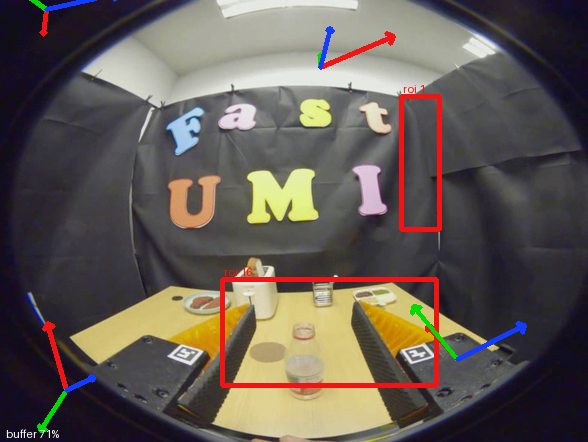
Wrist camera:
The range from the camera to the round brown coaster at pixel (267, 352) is 39 centimetres.
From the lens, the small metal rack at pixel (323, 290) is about 70 centimetres away.
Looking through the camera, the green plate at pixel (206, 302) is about 67 centimetres away.
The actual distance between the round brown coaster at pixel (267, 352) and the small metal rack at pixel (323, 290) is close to 36 centimetres.
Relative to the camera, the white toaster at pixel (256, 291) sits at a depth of 59 centimetres.
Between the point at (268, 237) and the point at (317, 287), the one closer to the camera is the point at (317, 287).
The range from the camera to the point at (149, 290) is 94 centimetres.
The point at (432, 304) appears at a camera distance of 94 centimetres.
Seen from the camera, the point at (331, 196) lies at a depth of 98 centimetres.
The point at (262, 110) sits 105 centimetres from the camera.
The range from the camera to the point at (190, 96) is 113 centimetres.
